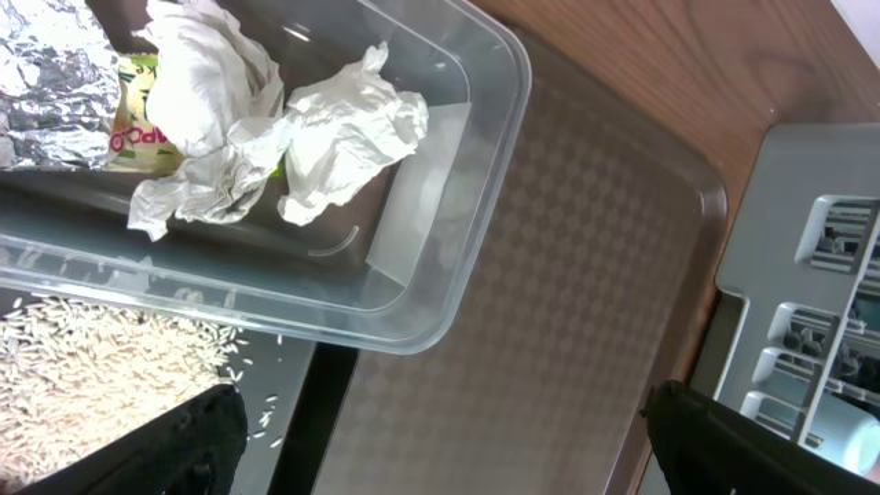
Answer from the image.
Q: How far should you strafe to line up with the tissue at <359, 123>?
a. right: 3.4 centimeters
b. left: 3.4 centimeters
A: b
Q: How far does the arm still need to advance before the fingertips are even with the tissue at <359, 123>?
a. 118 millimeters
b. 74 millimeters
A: a
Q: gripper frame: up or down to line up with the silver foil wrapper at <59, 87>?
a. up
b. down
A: a
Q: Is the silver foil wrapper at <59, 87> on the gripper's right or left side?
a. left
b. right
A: a
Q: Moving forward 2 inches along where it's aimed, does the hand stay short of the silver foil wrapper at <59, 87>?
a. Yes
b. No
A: a
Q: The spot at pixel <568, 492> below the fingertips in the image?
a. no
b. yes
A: b
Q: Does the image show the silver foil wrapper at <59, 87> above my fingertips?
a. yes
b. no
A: a
